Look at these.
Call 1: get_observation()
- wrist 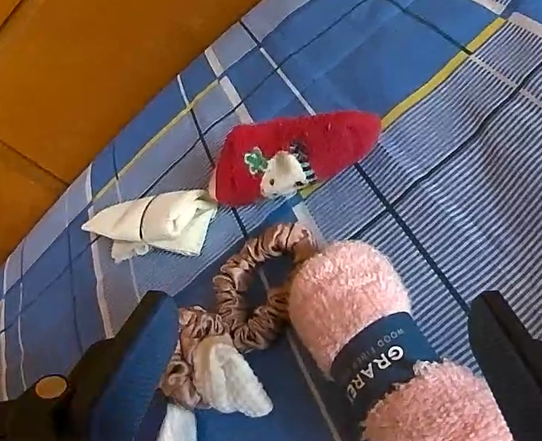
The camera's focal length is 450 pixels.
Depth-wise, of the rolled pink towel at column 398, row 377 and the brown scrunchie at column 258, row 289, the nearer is the rolled pink towel.
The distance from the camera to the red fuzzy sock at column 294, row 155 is 237 millimetres.
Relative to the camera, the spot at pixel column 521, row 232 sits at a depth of 174 millimetres.
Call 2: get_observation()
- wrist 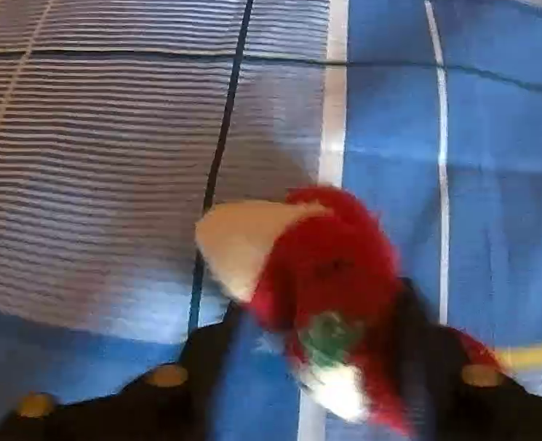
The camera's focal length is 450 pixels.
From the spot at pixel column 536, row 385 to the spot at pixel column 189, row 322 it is 114 millimetres.
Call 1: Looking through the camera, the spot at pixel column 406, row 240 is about 208 millimetres away.
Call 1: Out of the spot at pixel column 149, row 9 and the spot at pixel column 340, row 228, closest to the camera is the spot at pixel column 340, row 228.
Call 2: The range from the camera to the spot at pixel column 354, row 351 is 101 millimetres.
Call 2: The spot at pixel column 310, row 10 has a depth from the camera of 169 millimetres.
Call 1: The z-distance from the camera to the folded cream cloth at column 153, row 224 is 283 millimetres.
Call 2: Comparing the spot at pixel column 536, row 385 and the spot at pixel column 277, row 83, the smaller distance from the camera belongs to the spot at pixel column 536, row 385.
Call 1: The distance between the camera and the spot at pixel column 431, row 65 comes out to 240 millimetres.
